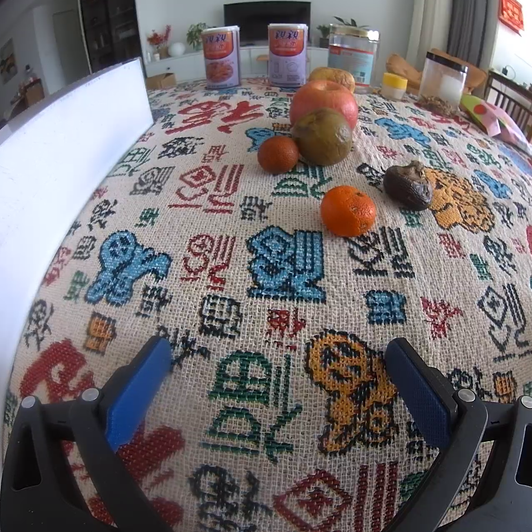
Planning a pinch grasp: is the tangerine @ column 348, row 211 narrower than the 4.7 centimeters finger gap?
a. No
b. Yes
b. Yes
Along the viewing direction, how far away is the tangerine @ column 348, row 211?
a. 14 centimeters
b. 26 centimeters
a. 14 centimeters
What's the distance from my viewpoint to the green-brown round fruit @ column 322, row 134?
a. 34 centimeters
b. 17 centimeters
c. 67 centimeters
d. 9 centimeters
b. 17 centimeters
